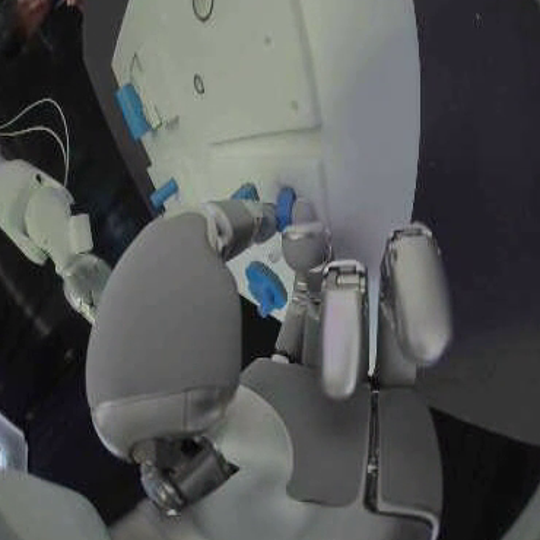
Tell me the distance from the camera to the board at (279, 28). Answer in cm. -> 6.4
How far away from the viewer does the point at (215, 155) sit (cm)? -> 16.1
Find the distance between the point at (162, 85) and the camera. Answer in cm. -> 13.7
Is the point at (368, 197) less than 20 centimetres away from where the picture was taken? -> Yep.
